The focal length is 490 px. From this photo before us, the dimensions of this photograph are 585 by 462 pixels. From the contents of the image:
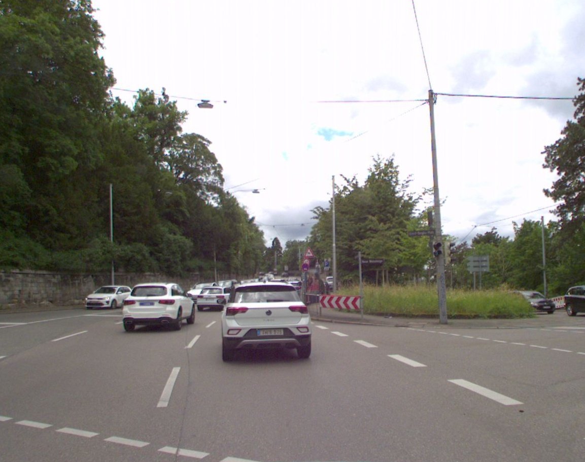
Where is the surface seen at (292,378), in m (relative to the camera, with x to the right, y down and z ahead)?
(0.01, 2.31, 7.62)

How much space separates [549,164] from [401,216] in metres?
10.8

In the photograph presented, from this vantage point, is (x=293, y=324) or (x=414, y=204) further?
(x=414, y=204)

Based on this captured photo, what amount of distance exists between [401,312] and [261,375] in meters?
14.0

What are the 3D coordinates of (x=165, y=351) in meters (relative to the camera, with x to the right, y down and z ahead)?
(-2.91, 2.75, 11.22)

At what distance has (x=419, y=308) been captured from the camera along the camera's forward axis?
20.8m

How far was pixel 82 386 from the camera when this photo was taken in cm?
739

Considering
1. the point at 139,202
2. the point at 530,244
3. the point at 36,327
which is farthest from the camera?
the point at 530,244

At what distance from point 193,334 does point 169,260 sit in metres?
33.2

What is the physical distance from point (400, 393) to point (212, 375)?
3.24 m

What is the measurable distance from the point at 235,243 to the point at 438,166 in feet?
179

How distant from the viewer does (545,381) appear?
22.1 ft

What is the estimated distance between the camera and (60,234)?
106ft

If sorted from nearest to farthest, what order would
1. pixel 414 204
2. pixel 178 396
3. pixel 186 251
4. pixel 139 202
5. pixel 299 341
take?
pixel 178 396, pixel 299 341, pixel 414 204, pixel 139 202, pixel 186 251

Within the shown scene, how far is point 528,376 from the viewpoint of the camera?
7.24m

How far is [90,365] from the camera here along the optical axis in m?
9.29

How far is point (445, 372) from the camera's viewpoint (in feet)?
25.1

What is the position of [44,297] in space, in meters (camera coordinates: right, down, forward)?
(-14.94, 4.02, 30.04)

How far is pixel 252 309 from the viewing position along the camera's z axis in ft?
28.7

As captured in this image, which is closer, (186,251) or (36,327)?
(36,327)

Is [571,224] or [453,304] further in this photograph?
[571,224]

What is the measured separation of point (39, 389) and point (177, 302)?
9105 millimetres

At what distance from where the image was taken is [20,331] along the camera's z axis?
16.6m
